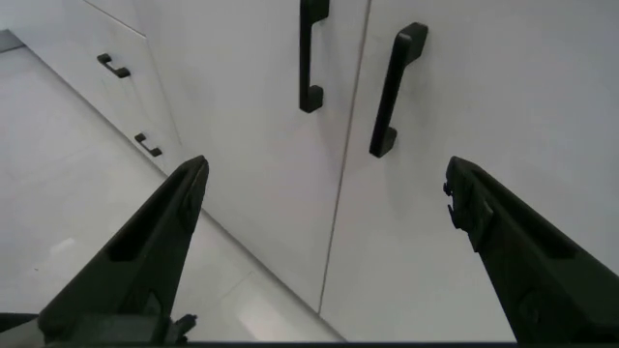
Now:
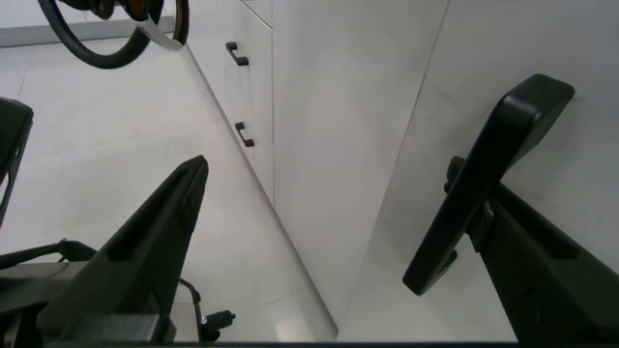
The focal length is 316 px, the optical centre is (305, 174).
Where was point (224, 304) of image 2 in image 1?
[186, 309]
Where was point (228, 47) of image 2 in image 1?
[101, 60]
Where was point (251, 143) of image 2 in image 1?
[158, 152]
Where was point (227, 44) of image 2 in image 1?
[99, 58]
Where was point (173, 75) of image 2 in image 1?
[38, 100]
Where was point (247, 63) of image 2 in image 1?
[128, 74]
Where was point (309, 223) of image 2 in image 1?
[241, 209]
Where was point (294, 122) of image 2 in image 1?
[197, 122]
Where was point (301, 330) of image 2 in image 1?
[263, 304]
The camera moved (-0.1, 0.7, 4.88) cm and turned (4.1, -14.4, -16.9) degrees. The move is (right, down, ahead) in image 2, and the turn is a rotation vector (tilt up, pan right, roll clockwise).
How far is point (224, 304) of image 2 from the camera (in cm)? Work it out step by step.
In image 1: (186, 309)
Lens distortion: small
Corrected for the turn = (186, 309) rotated by (-4.1, 14.4, 16.9) degrees = (232, 297)
Shift in x = 232 - 224 = 8 px, too small to triangulate
Estimated depth: about 69.0 cm
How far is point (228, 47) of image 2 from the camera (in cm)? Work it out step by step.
In image 1: (101, 60)
Lens distortion: small
Corrected for the turn = (101, 60) rotated by (-4.1, 14.4, 16.9) degrees = (234, 58)
Shift in y = 58 - 47 = 11 px
Pixels from centre = 58 - 174 = -116 px
Depth = (focal length * move down - pixels from centre * move ahead) / shift = (316 * 0.7 - (-116) * 4.88) / 11 = (221.2 - (-566.08)) / 11 = 787.28 / 11 = 71.6 cm
